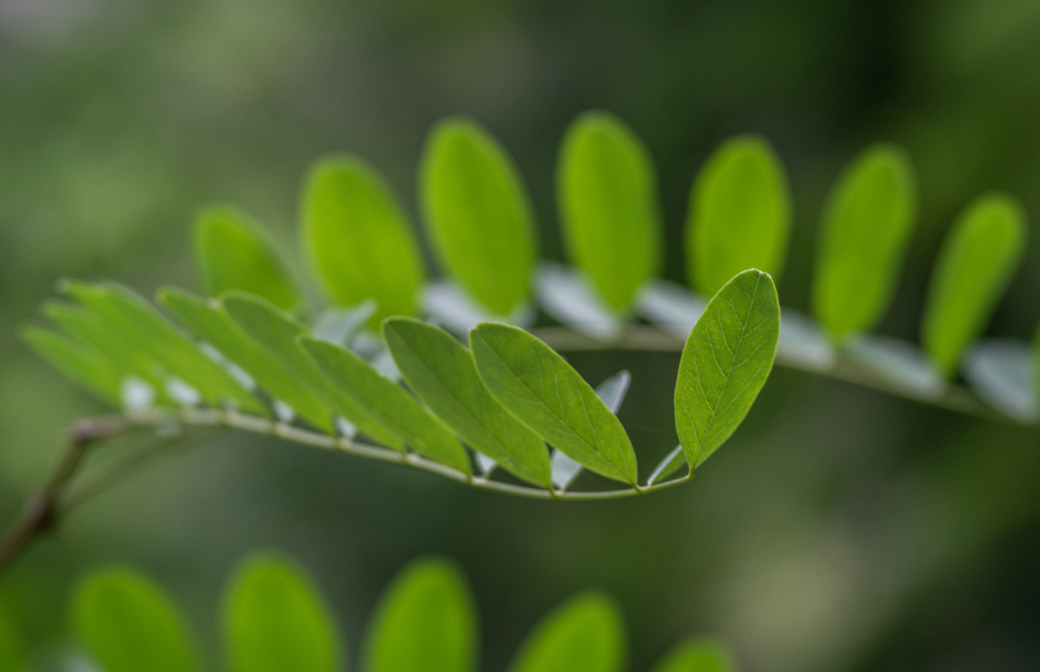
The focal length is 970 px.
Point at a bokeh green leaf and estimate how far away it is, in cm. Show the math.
Pixel: (608, 207)
Endpoints: (594, 113), (625, 307)
Span in the image = √((625 − 594)² + (307 − 113)²) = 196 px
True span ≈ 3.6 cm
Distance from the camera = focal length × true span ÷ span in the image = 970 × 3.6 ÷ 196 = 17.8 cm
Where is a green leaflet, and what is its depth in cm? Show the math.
Pixel: (162, 342)
Endpoints: (66, 282), (264, 414)
Span in the image = √((264 − 66)² + (414 − 282)²) = 238 px
True span ≈ 3.5 cm
Distance from the camera = focal length × true span ÷ span in the image = 970 × 3.5 ÷ 238 = 14.3 cm
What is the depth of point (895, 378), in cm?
19.7
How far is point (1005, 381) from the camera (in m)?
0.199
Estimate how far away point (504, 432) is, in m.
0.119
